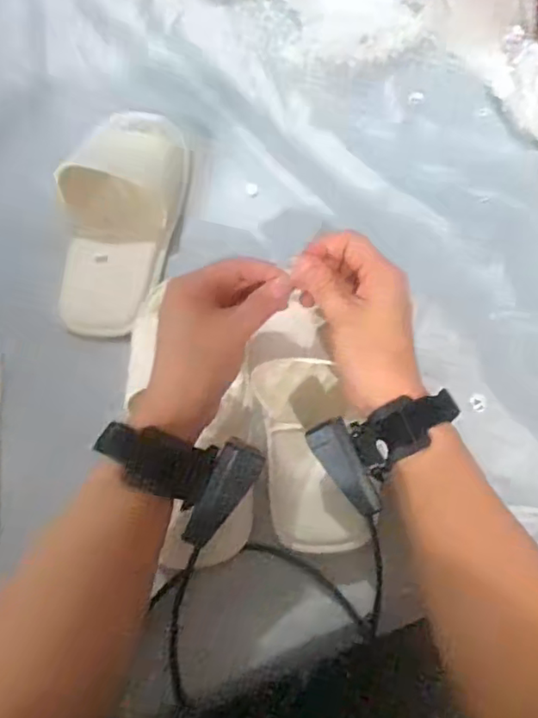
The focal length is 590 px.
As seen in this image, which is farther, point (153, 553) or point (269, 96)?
point (269, 96)

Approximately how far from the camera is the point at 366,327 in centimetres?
37.7

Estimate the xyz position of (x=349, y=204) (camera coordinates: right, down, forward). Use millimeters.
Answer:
(77, -145, 548)

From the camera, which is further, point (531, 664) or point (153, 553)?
point (153, 553)

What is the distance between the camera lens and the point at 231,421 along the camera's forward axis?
1.532 ft

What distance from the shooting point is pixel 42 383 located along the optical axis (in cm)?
52.5

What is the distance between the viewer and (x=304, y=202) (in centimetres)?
55.4

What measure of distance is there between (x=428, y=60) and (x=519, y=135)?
124 mm

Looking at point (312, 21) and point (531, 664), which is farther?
point (312, 21)

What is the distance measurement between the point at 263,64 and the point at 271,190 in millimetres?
160

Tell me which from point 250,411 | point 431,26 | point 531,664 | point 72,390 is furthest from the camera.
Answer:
point 431,26

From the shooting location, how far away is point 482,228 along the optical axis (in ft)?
1.722

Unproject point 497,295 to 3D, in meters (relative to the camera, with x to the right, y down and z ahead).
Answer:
(0.201, -0.056, 0.494)

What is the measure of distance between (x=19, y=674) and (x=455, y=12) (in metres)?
0.680

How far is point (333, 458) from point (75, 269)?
0.288 m

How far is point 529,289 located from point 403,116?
22.3 cm

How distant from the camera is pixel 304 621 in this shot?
0.413 m

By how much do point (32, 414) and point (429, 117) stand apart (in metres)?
0.460

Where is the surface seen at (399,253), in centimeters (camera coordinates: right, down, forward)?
(11.9, -9.4, 51.7)

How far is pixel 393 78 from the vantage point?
1.950 feet

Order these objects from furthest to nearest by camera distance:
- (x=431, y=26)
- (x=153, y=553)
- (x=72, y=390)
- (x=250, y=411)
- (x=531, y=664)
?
(x=431, y=26)
(x=72, y=390)
(x=250, y=411)
(x=153, y=553)
(x=531, y=664)

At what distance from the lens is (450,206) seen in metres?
0.539

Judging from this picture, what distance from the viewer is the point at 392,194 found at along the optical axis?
549 mm
